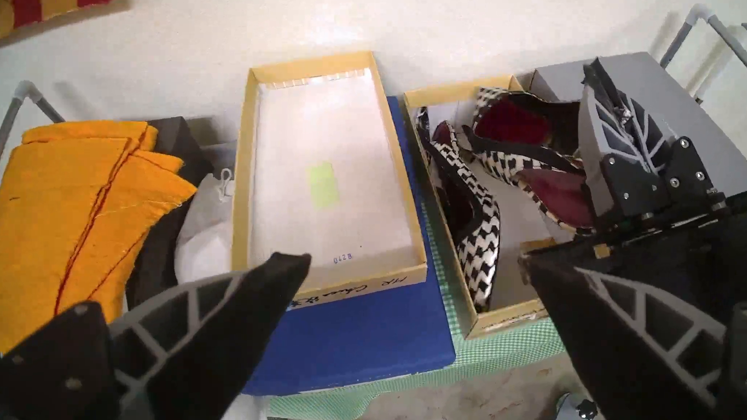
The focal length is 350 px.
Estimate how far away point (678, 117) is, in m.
0.381
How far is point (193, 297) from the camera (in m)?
0.076
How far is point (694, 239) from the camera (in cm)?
13.4
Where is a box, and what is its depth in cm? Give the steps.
Location: (322, 180)
Edge pixels: (235, 196), (403, 161)
Size in the image = √((403 - 235)² + (196 - 161)²) = 172 px
Actual size ≈ 16.0 cm
Depth = focal length · actual size / size in the image = 350 · 16.0 / 172 = 32.6 cm
